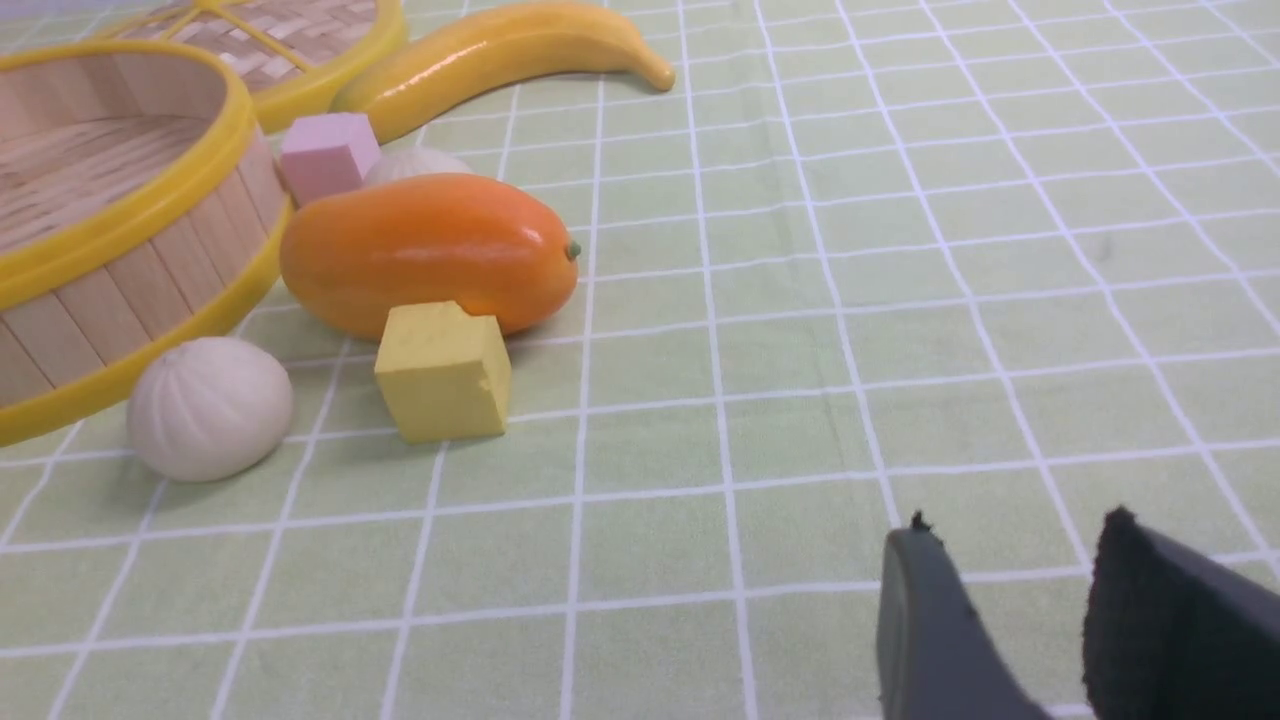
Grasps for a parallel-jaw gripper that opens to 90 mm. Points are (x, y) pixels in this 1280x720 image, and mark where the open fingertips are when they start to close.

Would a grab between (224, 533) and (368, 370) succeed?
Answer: No

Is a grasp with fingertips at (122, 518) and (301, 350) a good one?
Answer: Yes

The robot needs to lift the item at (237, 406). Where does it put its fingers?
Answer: [[151, 514], [296, 357]]

